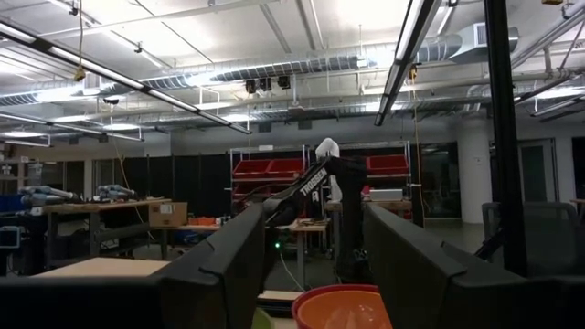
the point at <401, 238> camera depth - 8 cm.
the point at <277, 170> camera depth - 435 cm.
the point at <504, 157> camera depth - 66 cm.
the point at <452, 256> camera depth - 7 cm.
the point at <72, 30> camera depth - 307 cm.
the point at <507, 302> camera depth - 5 cm.
